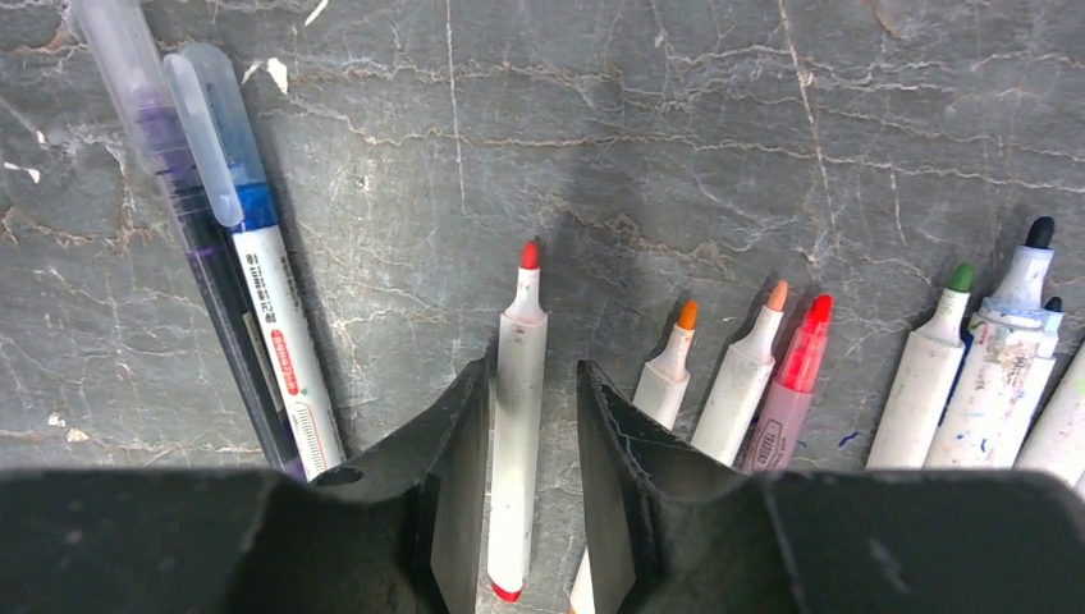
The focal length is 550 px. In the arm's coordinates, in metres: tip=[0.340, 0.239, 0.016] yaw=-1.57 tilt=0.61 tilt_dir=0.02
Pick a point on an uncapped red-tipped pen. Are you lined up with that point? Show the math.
Uncapped red-tipped pen: at (518, 422)
Spot straight below the gripper: (533, 370)
Gap right in the picture ≈ -0.004 m
Gap up in the picture ≈ -0.013 m
Picture right, in the arm's axes = (cos(yaw), sin(yaw)) = (cos(-1.57), sin(-1.57)) = (0.001, -1.000)
Picture up, in the arm's axes = (-sin(yaw), cos(yaw)) = (1.000, 0.001)
Move = gap right × picture right + gap up × picture up = -0.004 × (0.001, -1.000) + (-0.013) × (1.000, 0.001) = (-0.013, 0.004) m
Target = tip + move = (0.340, 0.239) + (-0.013, 0.004) = (0.327, 0.243) m
Length of the move = √((-0.013)² + 0.004²) = 0.014 m
Lined up (within 0.02 m)? 0.014 < 0.02, so yes
